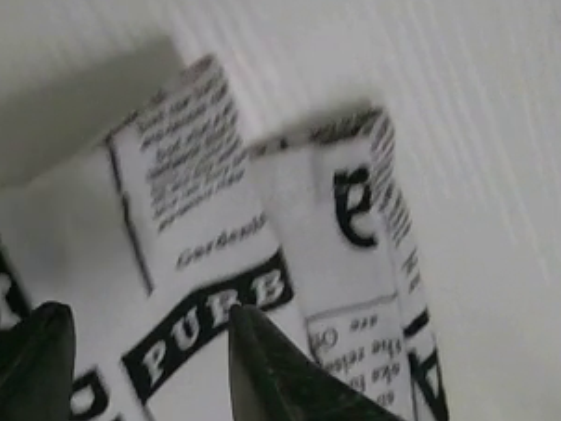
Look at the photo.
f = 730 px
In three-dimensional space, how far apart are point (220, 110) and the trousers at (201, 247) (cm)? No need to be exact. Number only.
3
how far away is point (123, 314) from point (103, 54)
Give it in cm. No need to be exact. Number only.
6
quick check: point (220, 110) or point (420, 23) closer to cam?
point (220, 110)
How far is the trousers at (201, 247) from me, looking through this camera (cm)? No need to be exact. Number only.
18
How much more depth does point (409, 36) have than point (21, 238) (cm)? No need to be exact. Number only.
6
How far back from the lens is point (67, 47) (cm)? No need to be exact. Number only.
16
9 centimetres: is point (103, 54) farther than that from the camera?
Yes.
